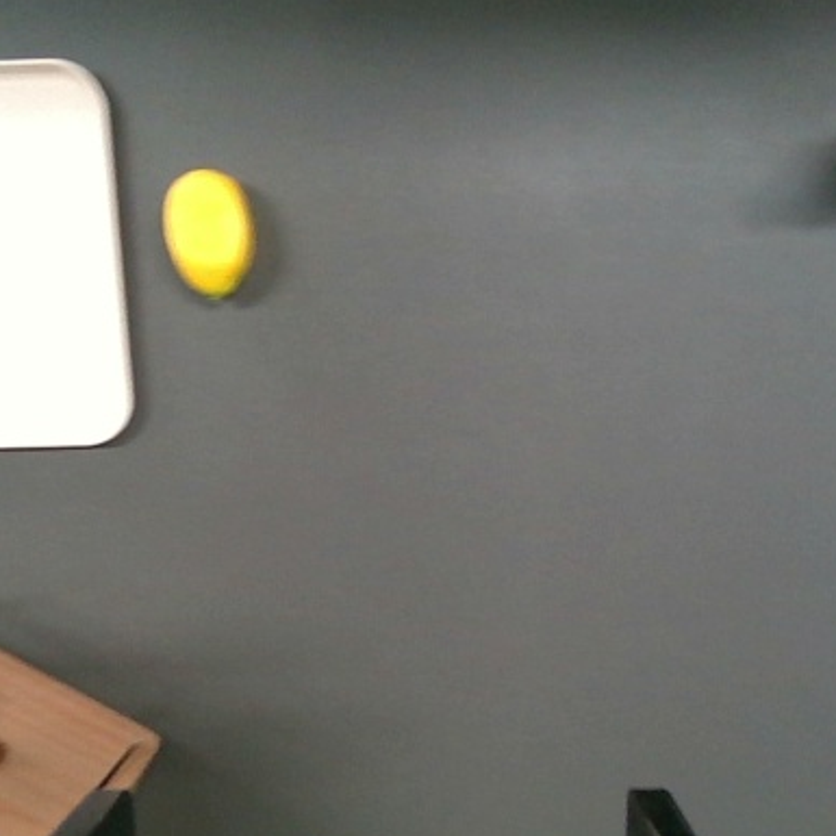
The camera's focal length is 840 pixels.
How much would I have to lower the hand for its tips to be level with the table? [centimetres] Approximately 49.5 centimetres
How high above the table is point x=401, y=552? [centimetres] Approximately 0.0 centimetres
